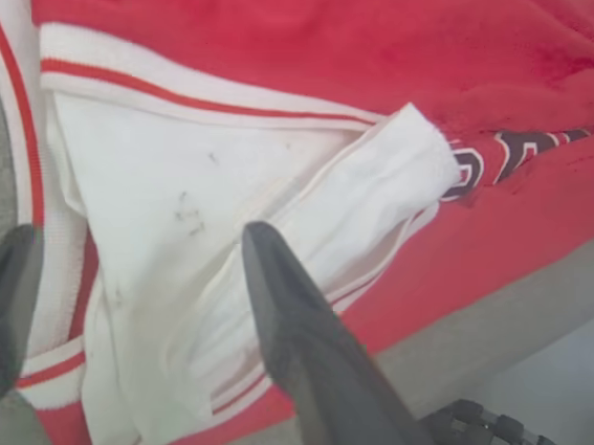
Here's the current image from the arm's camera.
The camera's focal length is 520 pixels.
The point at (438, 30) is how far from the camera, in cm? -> 24.8 cm
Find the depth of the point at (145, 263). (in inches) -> 5.7 in
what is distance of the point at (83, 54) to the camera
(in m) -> 0.138 m
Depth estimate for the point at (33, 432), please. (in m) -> 0.140 m
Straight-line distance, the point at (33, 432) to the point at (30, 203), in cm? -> 6.8 cm
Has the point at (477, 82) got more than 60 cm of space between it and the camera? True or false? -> False
